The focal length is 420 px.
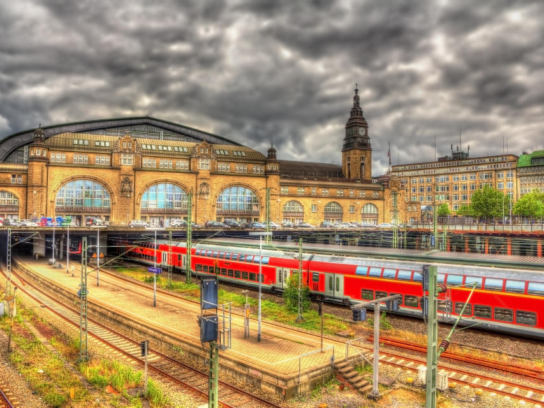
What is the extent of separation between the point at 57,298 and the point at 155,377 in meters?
22.4

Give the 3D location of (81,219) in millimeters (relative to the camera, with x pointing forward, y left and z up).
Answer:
(77009, 35557, -2945)

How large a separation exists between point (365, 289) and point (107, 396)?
735 inches

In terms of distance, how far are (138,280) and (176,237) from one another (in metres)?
28.7

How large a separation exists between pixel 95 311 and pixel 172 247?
19688mm

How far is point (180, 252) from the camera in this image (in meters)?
49.2

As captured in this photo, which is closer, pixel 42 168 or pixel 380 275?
pixel 380 275

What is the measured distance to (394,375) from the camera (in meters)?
19.8

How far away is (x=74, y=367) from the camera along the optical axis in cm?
2045

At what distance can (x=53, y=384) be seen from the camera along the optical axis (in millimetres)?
18018

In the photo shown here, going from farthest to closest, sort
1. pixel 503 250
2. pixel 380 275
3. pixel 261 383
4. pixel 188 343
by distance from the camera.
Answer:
pixel 503 250, pixel 380 275, pixel 188 343, pixel 261 383

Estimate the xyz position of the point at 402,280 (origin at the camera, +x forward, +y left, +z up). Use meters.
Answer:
(27.66, -8.60, -5.05)

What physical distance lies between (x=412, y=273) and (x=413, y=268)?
488 mm

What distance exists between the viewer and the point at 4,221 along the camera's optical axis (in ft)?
220

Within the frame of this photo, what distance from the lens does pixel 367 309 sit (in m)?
31.6

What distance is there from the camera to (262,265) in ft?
125

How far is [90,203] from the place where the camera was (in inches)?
3065

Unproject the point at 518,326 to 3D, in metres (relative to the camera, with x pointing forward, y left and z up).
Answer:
(23.33, -13.69, -6.82)

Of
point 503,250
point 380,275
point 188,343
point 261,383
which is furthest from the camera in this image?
point 503,250

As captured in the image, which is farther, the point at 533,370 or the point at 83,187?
the point at 83,187

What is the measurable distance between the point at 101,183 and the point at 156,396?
226 ft

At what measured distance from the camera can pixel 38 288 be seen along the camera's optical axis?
41.3m

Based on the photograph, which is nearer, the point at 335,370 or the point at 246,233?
the point at 335,370
